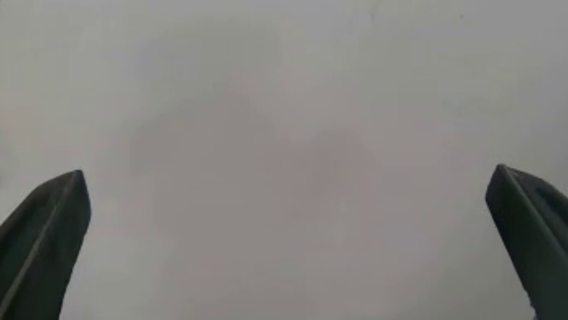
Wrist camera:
How much distance lies between the pale cabinet door at (287, 73) and pixel (7, 68), point to point?
1: 12.8 cm
2: 8.0 cm

1: 12.8 cm

Range to the pale cabinet door at (287, 73)?
1: 44.0 cm
2: 8.9 cm
3: 25.8 cm
4: 15.1 cm

3: 25.8 cm

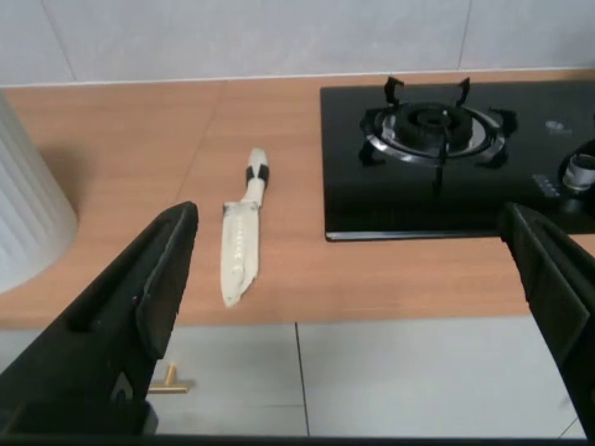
How much distance lies between the knife at (243, 236) and pixel (107, 41), point to point?
1: 38.9 cm
2: 148.0 cm
3: 60.7 cm
4: 94.8 cm

3: 60.7 cm

Range to pixel (593, 208)?
1: 48.8 cm
2: 102.6 cm

1: 48.8 cm

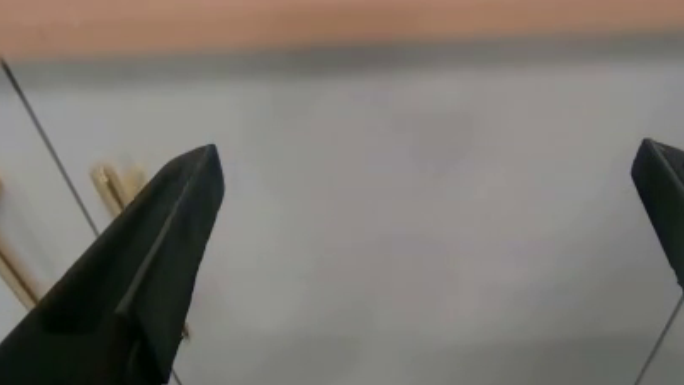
How much distance lies between pixel (399, 90) and the pale cabinet fronts at (409, 265), point to point?
1: 13.8 cm
2: 8.2 cm

1: 13.8 cm

Range to the pale cabinet fronts at (409, 265)?
1: 17.1 cm
2: 36.3 cm
3: 8.0 cm
4: 77.1 cm

2: 36.3 cm

